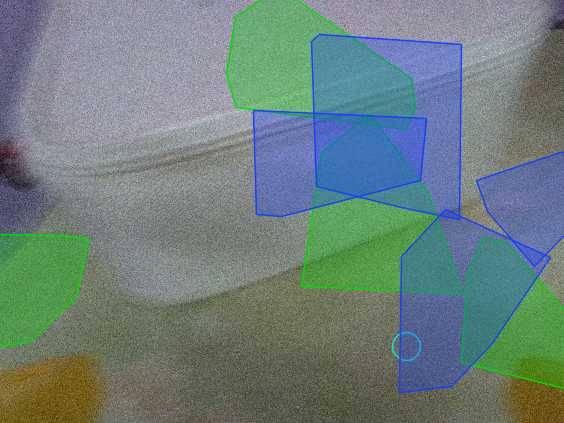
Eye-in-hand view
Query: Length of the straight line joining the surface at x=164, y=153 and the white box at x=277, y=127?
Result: 4.0 cm.
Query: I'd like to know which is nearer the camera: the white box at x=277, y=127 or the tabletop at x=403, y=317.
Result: The white box.
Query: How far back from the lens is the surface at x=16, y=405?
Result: 7.1 cm.
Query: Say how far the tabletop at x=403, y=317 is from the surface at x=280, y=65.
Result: 11.7 cm.
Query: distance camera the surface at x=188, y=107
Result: 14.7 cm.
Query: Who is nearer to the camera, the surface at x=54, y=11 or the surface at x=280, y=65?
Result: The surface at x=280, y=65.
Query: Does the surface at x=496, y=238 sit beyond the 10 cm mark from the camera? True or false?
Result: True.
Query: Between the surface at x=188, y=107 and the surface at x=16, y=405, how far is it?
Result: 10.4 cm.
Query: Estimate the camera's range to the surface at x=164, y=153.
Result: 14.3 cm.
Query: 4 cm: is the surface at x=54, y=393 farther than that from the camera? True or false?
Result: True.
